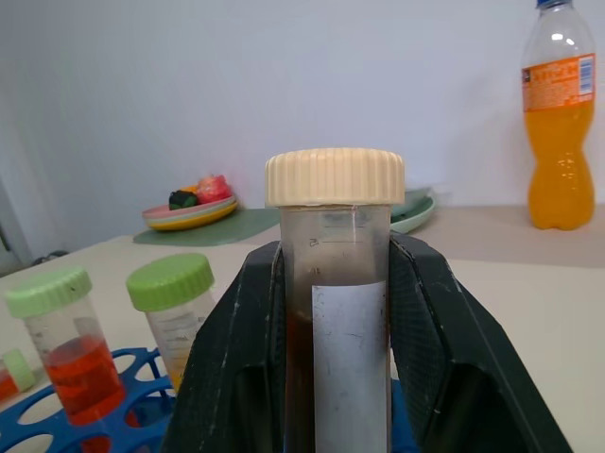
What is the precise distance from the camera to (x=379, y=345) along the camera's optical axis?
3.38 inches

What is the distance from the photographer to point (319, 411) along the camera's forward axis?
85 millimetres

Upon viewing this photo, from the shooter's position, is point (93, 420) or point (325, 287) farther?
point (93, 420)

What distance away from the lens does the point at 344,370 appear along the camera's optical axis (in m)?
0.08

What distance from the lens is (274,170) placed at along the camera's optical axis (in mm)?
88

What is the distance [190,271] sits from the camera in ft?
0.46

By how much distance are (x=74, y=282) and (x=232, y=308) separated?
13.1 centimetres

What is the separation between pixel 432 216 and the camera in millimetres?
530

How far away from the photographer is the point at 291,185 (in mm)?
83

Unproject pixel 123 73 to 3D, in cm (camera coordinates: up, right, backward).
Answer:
(34.8, -40.4, -86.1)

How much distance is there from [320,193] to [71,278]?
0.460ft

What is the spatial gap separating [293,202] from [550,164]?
42.6 cm

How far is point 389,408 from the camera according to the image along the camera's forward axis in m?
0.09

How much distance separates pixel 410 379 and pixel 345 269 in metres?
0.03

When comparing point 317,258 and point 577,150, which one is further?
point 577,150

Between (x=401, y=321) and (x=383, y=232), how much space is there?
0.02 m

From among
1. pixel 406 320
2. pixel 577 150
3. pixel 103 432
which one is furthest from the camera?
pixel 577 150

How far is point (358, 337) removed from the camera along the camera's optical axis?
0.270 ft

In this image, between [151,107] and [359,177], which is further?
[151,107]

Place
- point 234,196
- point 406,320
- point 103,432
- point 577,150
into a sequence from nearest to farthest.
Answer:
point 406,320 < point 103,432 < point 577,150 < point 234,196

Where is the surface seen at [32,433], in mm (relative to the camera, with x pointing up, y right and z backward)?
(-102, -128, -179)

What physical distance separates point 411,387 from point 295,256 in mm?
37

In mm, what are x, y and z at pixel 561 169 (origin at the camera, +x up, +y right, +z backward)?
(58, 281, -399)
